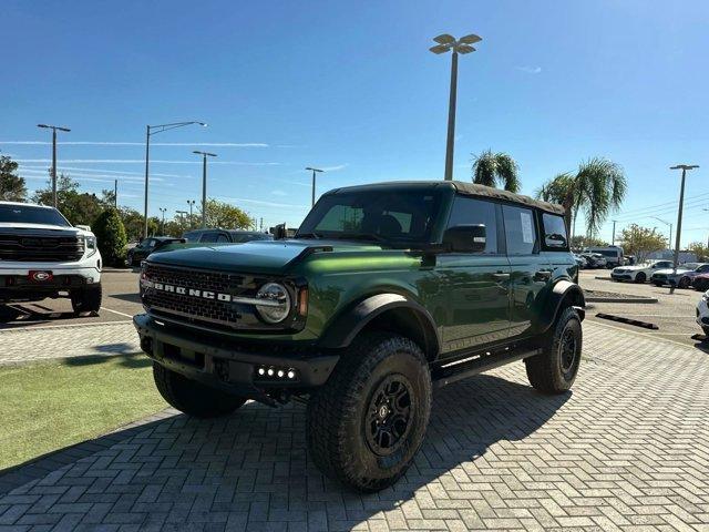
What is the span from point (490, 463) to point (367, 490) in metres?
1.10

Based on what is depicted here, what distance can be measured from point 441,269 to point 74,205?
6869 centimetres

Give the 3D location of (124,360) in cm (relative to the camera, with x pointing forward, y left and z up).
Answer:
(612, 278, -115)

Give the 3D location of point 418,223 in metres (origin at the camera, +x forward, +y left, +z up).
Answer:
(4.00, -0.50, 0.34)

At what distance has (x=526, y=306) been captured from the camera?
487 centimetres

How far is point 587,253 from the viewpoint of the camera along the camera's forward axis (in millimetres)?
52719

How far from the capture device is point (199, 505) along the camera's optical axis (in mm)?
3002

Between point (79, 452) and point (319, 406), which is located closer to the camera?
point (319, 406)

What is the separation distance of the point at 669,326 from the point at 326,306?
40.0ft

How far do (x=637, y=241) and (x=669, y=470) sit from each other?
87367 millimetres

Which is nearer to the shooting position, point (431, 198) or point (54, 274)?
point (431, 198)

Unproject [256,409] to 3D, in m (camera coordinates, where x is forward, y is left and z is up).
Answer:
(4.80, 0.93, -1.36)

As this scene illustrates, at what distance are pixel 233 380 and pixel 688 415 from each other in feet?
15.4

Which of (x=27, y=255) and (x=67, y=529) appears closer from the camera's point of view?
(x=67, y=529)

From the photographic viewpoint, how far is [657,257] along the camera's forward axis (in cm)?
7581

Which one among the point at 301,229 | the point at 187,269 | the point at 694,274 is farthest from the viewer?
the point at 694,274

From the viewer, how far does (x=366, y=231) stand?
4.22m

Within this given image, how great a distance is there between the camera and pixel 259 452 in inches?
150

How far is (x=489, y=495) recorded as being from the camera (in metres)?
3.25

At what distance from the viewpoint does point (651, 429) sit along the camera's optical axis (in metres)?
4.63

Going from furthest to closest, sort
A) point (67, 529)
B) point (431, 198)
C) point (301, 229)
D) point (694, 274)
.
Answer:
point (694, 274) → point (301, 229) → point (431, 198) → point (67, 529)

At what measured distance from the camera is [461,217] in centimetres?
418

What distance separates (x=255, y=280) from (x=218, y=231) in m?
12.4
